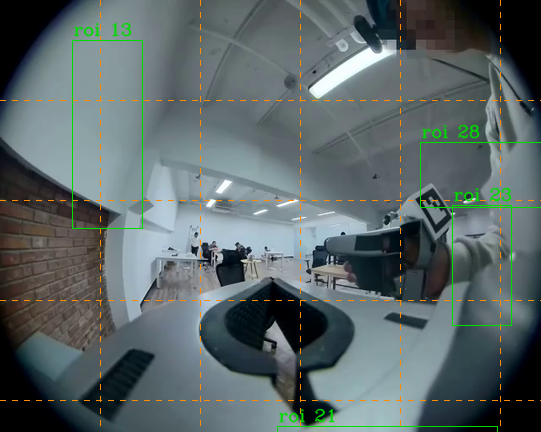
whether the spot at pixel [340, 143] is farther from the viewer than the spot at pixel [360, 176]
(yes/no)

No

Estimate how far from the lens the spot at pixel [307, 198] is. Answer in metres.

2.57 metres

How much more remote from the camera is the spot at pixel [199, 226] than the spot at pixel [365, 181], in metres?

1.87 metres

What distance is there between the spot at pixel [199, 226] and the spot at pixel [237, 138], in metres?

5.30 metres

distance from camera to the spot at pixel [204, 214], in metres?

5.95 metres

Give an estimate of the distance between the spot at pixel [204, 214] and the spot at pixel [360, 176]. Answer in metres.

6.82 metres

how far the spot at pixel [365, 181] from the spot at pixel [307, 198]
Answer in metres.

3.11 metres

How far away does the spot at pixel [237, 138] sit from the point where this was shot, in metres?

1.74 metres

